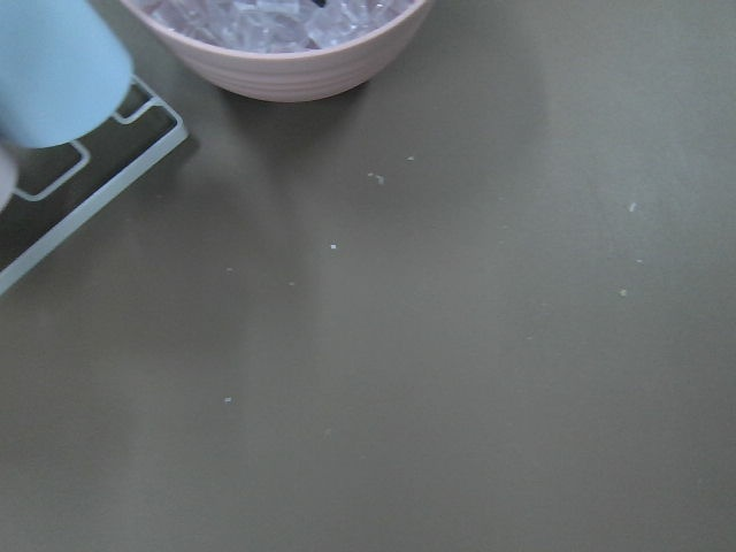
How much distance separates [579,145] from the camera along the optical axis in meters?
0.358

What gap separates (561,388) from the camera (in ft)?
1.036

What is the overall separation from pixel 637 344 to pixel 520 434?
0.302 ft

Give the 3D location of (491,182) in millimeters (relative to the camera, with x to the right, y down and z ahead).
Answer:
(81, -63, 349)

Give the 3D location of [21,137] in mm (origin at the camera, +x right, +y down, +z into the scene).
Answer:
(-162, -66, 249)

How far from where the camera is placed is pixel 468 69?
0.372m

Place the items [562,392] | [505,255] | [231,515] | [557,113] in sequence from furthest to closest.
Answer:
[557,113], [505,255], [562,392], [231,515]

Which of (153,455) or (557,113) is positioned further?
(557,113)

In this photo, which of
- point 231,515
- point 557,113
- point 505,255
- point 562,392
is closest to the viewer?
point 231,515

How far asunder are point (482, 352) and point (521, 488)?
78mm

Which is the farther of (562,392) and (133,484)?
(562,392)

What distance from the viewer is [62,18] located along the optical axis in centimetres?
22.3

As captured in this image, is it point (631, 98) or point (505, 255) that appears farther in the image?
point (631, 98)

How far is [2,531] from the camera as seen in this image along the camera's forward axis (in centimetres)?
28.6

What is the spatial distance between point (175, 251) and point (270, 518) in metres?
0.167

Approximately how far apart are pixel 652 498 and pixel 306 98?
30.4 centimetres

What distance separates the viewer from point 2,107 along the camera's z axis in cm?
23.4

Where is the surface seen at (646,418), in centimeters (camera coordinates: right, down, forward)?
(16.4, 8.2, 31.3)

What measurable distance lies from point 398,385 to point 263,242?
0.398 feet

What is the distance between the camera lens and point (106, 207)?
0.336 meters

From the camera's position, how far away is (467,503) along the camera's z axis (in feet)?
0.975

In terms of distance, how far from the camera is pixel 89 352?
12.32 inches

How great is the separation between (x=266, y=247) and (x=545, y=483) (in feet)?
0.704
